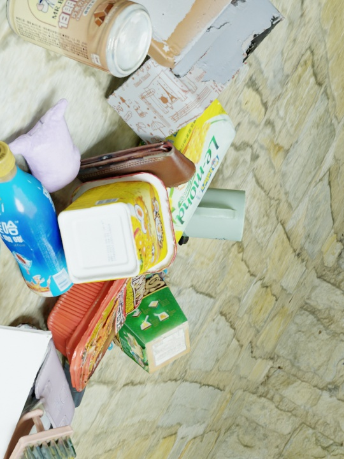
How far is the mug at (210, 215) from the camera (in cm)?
92.0
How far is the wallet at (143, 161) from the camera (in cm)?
69.1
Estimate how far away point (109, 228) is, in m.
0.573
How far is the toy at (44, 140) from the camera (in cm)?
60.2
